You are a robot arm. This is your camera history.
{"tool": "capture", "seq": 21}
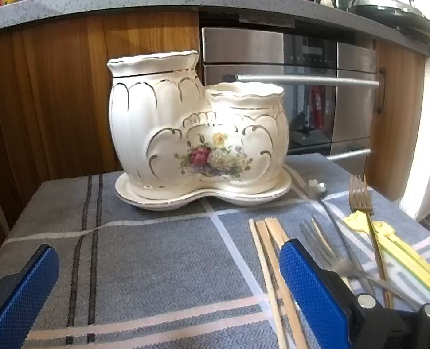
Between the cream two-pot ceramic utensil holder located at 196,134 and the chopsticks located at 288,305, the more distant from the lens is the cream two-pot ceramic utensil holder.
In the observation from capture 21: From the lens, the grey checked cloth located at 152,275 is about 192mm away.
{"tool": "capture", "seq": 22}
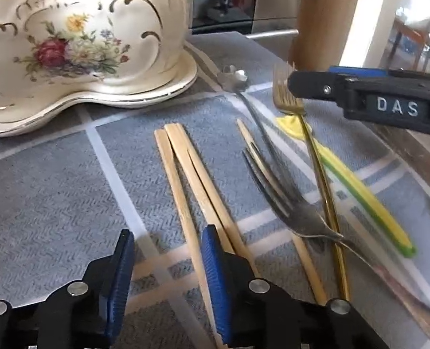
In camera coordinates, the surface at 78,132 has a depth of 174mm.
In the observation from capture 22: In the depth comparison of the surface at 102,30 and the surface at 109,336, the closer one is the surface at 109,336.
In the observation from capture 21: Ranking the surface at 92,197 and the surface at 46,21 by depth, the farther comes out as the surface at 46,21.
